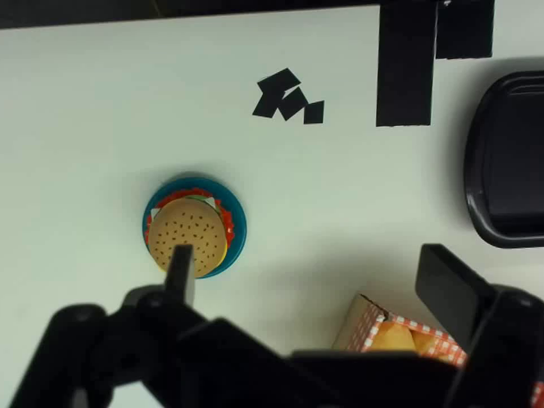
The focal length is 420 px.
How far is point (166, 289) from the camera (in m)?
0.124
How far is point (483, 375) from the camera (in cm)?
7.9
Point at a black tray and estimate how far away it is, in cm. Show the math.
Location: (532, 165)
Opposite edges: (523, 71), (523, 247)
Size in pixels = 247 - 71 = 176 px
Real size ≈ 15.6 cm
Distance from the camera = focal length · real size / size in pixels = 420 · 15.6 / 176 = 37.2 cm
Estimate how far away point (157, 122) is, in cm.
39.5
